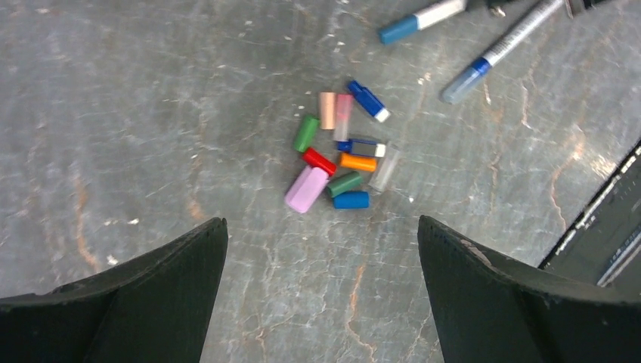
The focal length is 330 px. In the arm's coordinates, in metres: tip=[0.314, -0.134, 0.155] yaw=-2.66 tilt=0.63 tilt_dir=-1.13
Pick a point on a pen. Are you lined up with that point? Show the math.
Pen: pixel (500, 53)
Spot straight below the gripper: (318, 164)
Gap right in the picture ≈ 0.150 m
Gap up in the picture ≈ 0.090 m
Picture right, in the arm's axes = (cos(yaw), sin(yaw)) = (cos(-2.66), sin(-2.66)) = (-0.886, -0.463)
Picture up, in the arm's axes = (-sin(yaw), cos(yaw)) = (0.463, -0.886)
Move = gap right · picture right + gap up · picture up = 0.150 · (-0.886, -0.463) + 0.090 · (0.463, -0.886) = (-0.091, -0.149) m
Target = tip + move = (0.314, -0.134) + (-0.091, -0.149) = (0.223, -0.283) m
Length of the move = √((-0.091)² + (-0.149)²) = 0.175 m
Lined up (within 0.02 m)? 0.175 ≥ 0.02, so no
